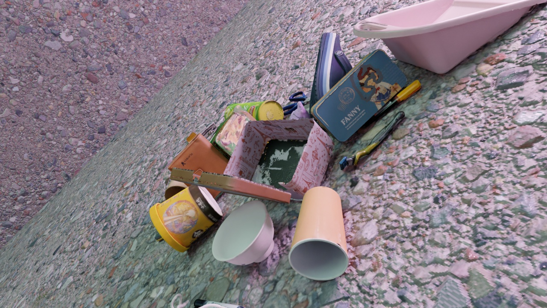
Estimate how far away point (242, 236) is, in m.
0.625
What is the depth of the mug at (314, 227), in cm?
55.9
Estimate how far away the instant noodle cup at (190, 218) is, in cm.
83.7
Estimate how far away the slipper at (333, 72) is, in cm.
84.2
